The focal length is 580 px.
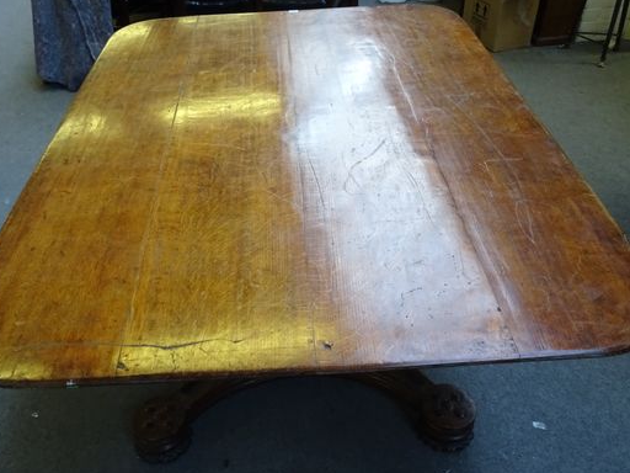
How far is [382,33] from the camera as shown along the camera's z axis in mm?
1578

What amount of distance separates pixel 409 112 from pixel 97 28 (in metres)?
2.16

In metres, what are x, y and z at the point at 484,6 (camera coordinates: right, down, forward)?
(0.94, -1.27, 3.24)

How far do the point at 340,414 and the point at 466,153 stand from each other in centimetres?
73

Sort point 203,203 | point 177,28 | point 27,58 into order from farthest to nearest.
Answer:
point 27,58, point 177,28, point 203,203

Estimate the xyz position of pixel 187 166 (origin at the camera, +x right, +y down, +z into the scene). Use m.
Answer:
(-0.24, -0.13, 1.08)

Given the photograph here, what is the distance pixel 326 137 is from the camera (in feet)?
3.77

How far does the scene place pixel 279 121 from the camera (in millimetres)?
1209

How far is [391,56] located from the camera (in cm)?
145

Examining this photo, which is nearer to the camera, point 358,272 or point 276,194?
point 358,272

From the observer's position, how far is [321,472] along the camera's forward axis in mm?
1323

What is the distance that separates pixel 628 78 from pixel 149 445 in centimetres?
283

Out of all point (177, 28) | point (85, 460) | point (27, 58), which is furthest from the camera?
point (27, 58)

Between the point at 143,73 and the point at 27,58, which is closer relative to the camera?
the point at 143,73

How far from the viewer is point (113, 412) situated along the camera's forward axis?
1.47m

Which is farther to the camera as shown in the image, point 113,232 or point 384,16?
point 384,16

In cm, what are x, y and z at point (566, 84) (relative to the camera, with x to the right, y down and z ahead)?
(125, -76, 291)

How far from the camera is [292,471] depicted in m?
1.33

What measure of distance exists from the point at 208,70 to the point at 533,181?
82 cm

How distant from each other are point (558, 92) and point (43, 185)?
2.52m

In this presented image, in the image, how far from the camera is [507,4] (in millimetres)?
3118

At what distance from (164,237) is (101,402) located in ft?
2.57

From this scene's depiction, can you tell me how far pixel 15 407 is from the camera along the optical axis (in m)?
1.48
